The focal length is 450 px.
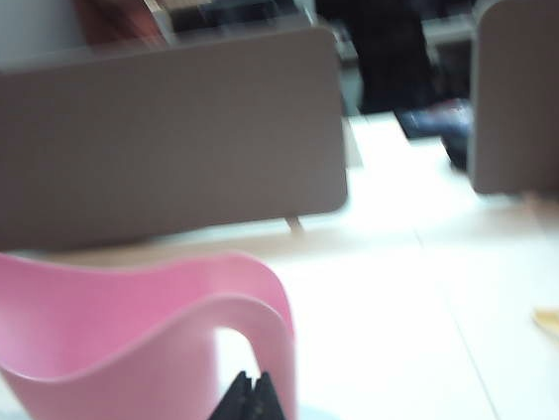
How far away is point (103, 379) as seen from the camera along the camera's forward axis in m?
0.279

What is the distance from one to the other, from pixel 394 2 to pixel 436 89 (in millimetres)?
659

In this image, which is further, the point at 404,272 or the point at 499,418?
the point at 404,272

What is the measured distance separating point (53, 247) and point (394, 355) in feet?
2.124

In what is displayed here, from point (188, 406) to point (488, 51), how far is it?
1.991 ft

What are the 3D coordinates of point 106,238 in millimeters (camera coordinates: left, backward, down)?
(310, -824, 52)

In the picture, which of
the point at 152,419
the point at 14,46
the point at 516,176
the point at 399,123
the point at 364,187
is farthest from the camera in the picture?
the point at 14,46

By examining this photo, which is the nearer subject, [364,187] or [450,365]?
[450,365]

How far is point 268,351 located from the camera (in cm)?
30.1

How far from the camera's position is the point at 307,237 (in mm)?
770

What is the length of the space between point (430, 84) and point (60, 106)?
268.1cm

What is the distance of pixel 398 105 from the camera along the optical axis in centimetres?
291.6

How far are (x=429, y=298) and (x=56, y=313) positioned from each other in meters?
0.423

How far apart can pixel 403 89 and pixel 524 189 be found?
2316mm

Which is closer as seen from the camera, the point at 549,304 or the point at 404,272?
the point at 549,304

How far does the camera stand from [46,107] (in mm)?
712

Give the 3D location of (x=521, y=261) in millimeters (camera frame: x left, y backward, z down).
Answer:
(-333, -609, 71)

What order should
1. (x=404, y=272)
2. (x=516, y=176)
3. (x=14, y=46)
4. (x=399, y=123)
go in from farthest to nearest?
(x=14, y=46) → (x=399, y=123) → (x=516, y=176) → (x=404, y=272)

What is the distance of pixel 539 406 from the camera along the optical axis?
1.321ft

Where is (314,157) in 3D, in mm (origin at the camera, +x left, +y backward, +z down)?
(-58, -734, -86)

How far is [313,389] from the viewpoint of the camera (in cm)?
46.5

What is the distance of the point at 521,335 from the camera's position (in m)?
0.487

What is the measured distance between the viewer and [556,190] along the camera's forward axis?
733 millimetres
